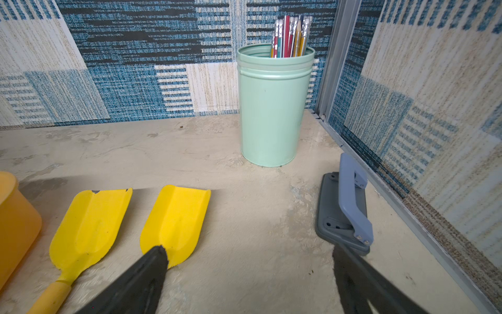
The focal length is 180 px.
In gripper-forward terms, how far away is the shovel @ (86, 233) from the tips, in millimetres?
88mm

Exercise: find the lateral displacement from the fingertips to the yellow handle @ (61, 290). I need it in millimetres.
175mm left

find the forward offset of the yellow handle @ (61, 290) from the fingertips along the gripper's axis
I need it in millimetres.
31mm

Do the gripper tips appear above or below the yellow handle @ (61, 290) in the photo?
above

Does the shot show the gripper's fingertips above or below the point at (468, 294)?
above

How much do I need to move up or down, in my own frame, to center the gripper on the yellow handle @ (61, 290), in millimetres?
92mm down

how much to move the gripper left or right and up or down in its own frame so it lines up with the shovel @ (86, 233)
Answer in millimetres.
197mm left and 87mm down

